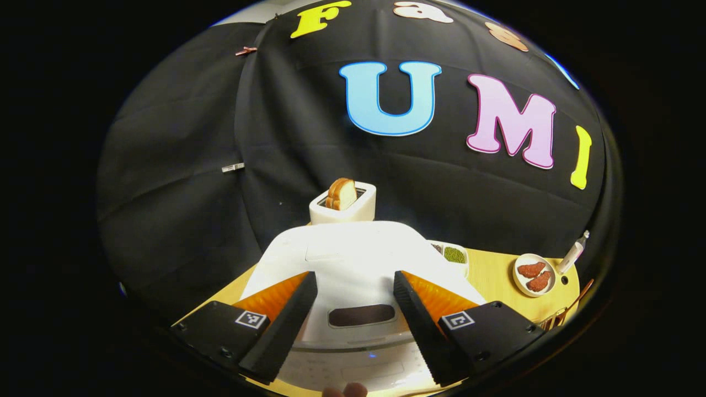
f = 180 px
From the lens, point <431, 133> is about 45.1 centimeters away.
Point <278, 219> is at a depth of 83.1 centimeters.
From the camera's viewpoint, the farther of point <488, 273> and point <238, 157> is point <238, 157>.
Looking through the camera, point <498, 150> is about 38.0 centimeters away.
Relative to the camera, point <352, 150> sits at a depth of 56.4 centimeters.
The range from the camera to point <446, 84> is 35.9 centimeters.
